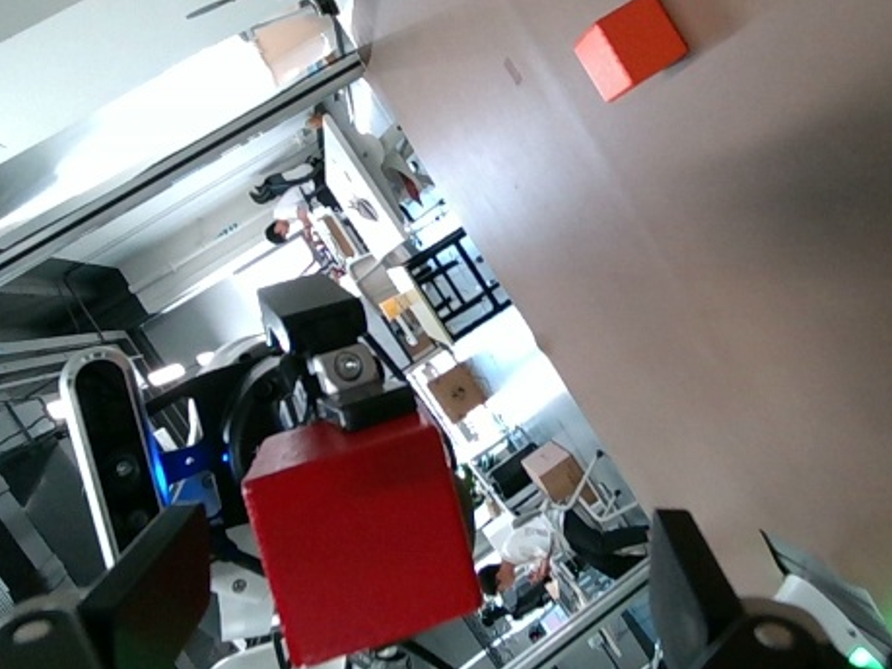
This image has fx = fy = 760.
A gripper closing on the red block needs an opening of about 70mm.
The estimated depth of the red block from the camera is 255mm.
